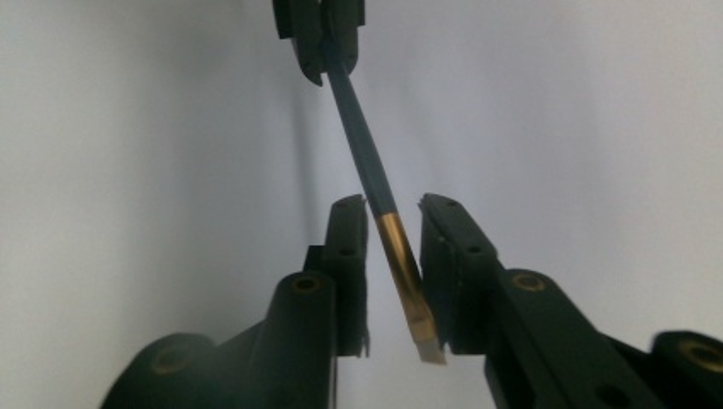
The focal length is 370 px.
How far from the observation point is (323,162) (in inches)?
7.46

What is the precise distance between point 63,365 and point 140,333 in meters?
0.03

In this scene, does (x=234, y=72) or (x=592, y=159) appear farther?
(x=592, y=159)

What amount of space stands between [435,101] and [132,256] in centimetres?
17.1

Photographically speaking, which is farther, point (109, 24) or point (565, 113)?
point (565, 113)

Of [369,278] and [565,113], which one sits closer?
[369,278]

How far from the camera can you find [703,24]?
231mm

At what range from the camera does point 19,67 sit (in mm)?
177

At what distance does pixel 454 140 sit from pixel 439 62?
45 millimetres

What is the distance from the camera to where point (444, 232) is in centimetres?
8.3

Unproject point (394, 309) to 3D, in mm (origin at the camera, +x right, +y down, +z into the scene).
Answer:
(17, 53, 185)

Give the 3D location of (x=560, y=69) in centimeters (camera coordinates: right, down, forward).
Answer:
(11.6, -7.8, 21.4)

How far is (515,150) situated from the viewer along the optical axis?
0.20 metres

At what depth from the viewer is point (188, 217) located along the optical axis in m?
0.18

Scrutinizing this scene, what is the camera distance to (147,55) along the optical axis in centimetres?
18.5

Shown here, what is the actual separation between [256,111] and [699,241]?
10.21 inches

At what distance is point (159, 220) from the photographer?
176 millimetres

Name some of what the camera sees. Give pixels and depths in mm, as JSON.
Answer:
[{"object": "stick", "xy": [401, 256], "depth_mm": 90}]
